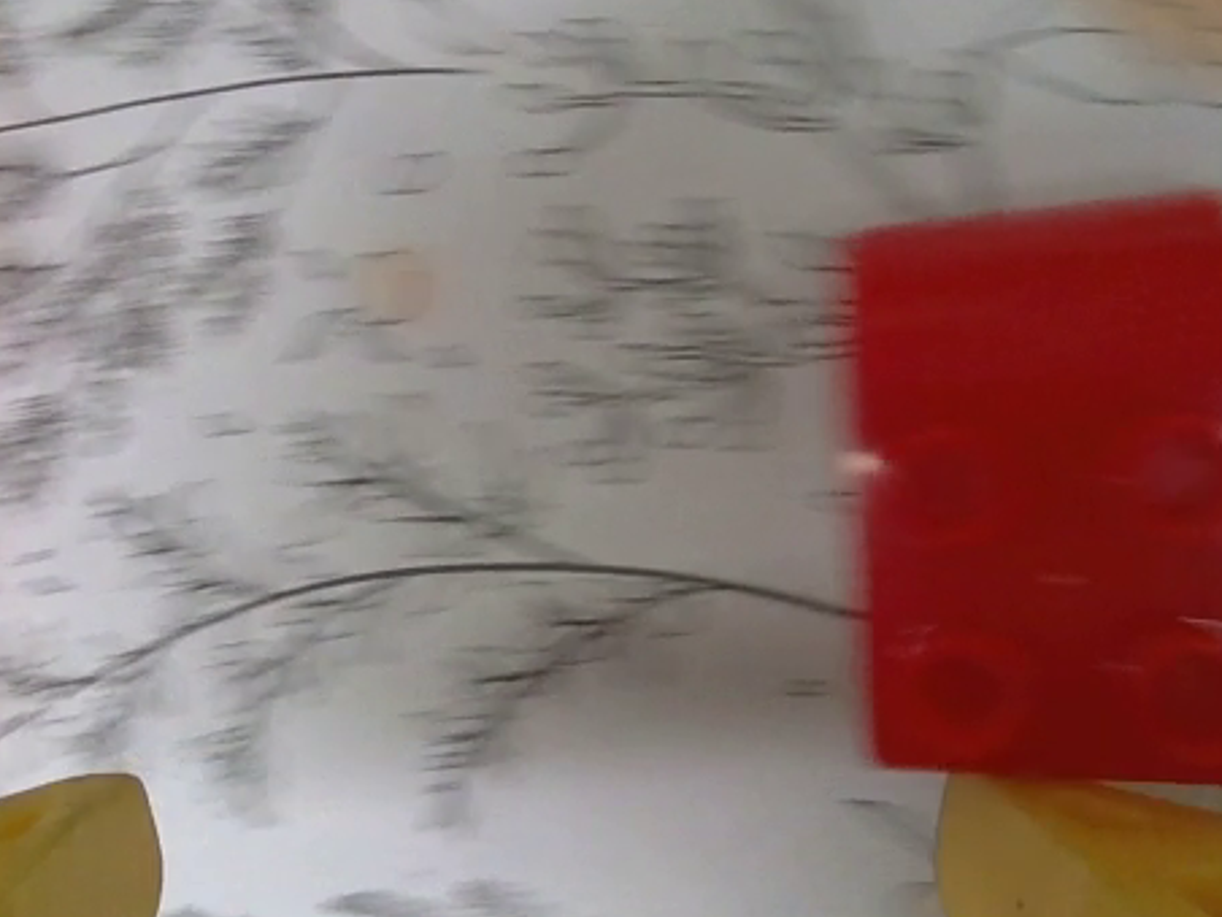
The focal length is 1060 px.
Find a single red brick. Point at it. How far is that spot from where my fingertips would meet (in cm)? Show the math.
Where the fingertips would meet: pixel (548, 818), depth ~ 9.3 cm
Single red brick: pixel (1069, 485), depth ~ 8.3 cm
Forward = object depth - fingertip depth = 8.3 - 9.3 = -1.0 cm
Right of the fingertips ~ 4.1 cm
Down from the fingertips ~ -3.0 cm
Total distance = sqrt(forward**2 + right**2 + down**2) = sqrt((-1.0)**2 + 4.1**2 + (-3.0)**2) = 5.2 cm
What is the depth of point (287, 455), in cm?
13.0
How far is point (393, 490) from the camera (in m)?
0.125
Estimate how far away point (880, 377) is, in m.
0.091
